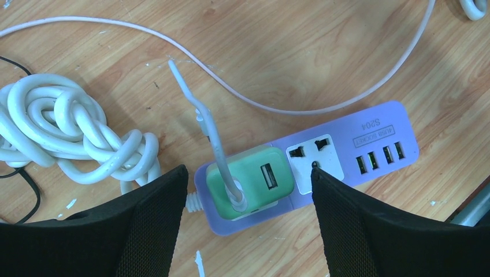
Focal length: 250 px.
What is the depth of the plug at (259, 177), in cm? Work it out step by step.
Real size ≈ 3.9 cm
Endpoints: (211, 196), (288, 166)
Apparent size = √((288 - 211)² + (196 - 166)²) = 83 px
Depth = focal length × real size / apparent size = 250 × 3.9 / 83 = 11.7 cm
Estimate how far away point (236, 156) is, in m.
0.132
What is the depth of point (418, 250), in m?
0.053
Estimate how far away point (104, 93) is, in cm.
18.4
